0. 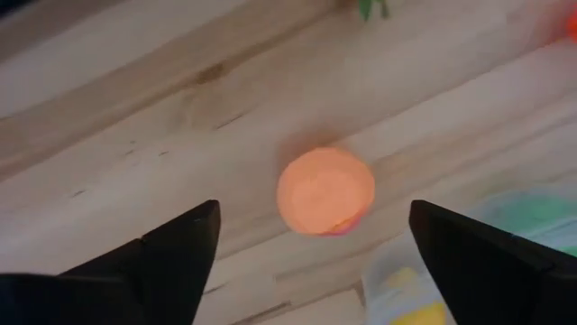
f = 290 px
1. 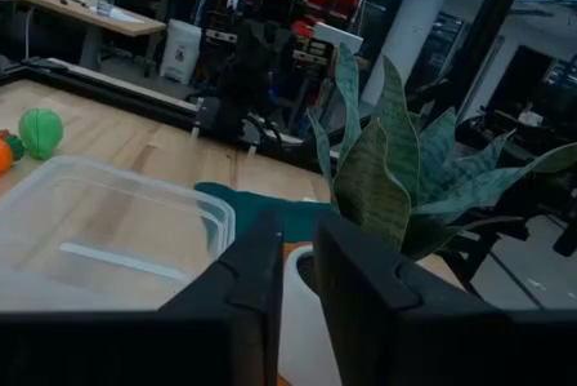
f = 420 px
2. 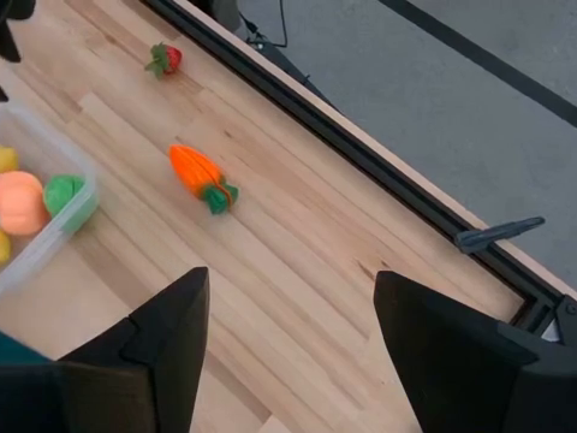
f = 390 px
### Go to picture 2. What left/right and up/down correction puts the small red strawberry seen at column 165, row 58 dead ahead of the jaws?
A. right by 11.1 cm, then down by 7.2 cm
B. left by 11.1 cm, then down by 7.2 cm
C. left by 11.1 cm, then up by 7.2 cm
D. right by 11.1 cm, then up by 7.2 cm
C.

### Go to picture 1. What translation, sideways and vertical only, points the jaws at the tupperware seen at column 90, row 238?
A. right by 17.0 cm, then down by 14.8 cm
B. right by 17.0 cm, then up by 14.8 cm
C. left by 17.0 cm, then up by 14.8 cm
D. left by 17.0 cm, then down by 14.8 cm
D.

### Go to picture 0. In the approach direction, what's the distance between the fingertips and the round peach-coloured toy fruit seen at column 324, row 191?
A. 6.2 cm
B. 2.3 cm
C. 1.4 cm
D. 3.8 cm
D.

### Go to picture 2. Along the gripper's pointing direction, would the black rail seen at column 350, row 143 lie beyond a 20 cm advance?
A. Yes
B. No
A.

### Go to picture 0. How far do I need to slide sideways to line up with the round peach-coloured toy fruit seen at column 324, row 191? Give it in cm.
right by 0.7 cm

